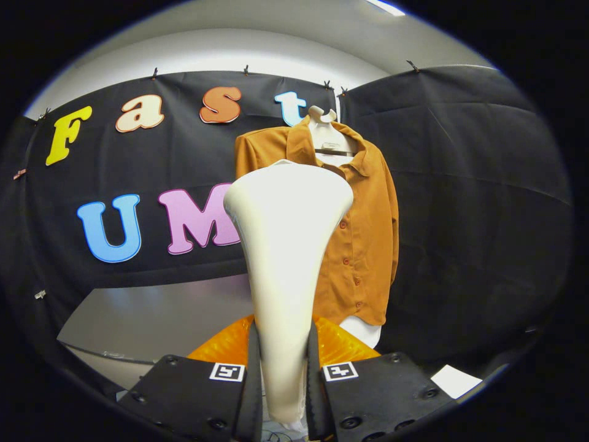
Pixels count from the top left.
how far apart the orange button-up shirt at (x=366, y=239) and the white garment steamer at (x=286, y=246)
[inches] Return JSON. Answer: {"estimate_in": 16.8}
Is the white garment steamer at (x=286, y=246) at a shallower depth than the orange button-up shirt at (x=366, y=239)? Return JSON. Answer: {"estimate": true}
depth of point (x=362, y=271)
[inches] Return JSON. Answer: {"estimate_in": 19.3}
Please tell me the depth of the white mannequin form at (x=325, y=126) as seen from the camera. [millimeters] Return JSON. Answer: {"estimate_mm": 464}
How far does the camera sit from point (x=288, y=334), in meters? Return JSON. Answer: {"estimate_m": 0.099}
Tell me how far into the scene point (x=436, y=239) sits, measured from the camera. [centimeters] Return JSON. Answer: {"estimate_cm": 78.0}
